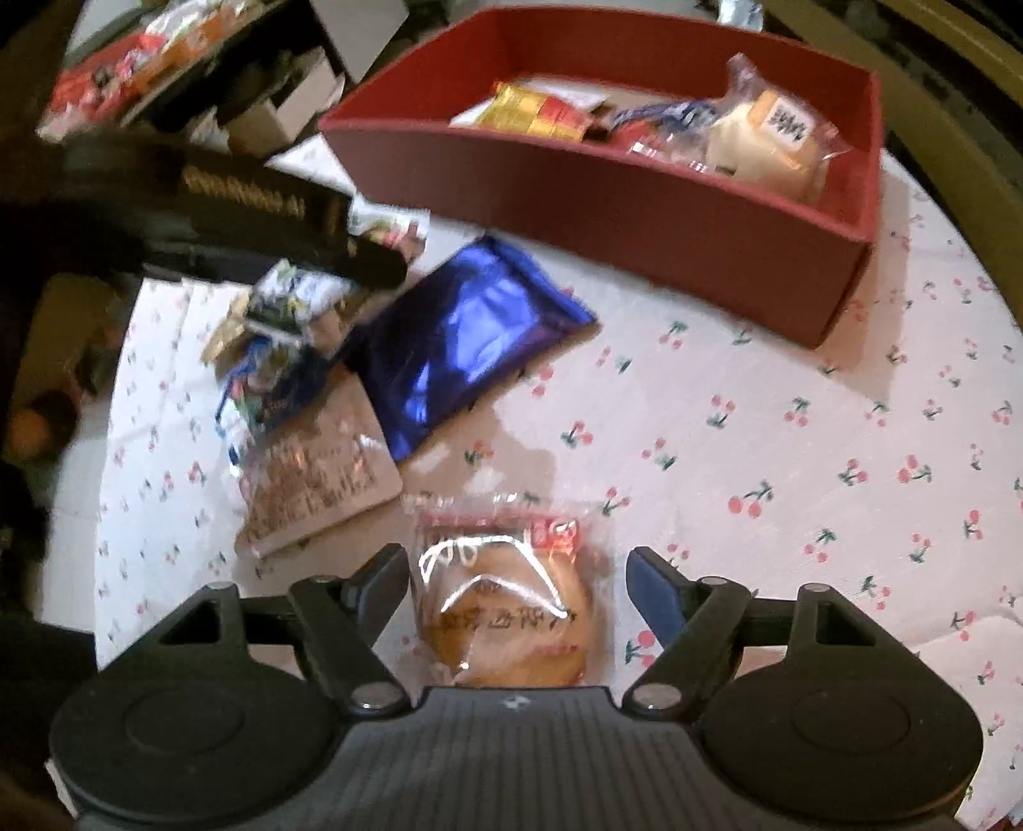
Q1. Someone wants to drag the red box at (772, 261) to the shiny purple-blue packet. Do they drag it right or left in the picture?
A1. Left.

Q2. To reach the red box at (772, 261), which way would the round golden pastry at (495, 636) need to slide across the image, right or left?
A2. Right.

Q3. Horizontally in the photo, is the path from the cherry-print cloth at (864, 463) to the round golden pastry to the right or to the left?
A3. Left.

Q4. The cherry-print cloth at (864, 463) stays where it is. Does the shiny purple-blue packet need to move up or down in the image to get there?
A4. Down.

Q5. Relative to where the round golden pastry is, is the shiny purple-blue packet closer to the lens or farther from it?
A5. Farther.

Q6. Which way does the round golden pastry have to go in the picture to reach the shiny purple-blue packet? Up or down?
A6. Up.

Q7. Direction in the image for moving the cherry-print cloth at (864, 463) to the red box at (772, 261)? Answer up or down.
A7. Up.

